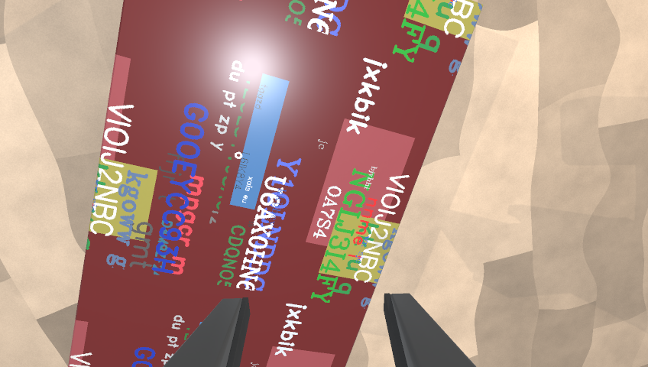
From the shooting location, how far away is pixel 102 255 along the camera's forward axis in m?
0.214

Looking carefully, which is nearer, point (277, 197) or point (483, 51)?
point (277, 197)

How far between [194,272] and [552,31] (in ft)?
0.961

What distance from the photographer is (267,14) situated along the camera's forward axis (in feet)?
0.619

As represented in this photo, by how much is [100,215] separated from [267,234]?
0.082 metres

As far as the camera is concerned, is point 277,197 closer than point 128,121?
No

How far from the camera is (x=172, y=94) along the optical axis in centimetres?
19.3

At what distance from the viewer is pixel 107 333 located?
0.229 meters

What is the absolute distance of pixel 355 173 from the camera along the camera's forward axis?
0.221 meters

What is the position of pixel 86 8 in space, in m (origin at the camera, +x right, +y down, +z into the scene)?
(-0.142, -0.105, 0.255)

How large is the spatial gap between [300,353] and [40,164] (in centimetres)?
20.9

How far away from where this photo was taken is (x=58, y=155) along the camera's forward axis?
28.1 cm

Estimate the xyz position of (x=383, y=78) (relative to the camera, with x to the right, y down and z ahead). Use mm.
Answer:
(29, -51, 207)

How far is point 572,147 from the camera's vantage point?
1.124 feet

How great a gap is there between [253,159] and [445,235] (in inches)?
7.99

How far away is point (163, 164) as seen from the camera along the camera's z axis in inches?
8.01

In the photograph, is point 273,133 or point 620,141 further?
point 620,141

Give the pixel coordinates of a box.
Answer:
[258,170]
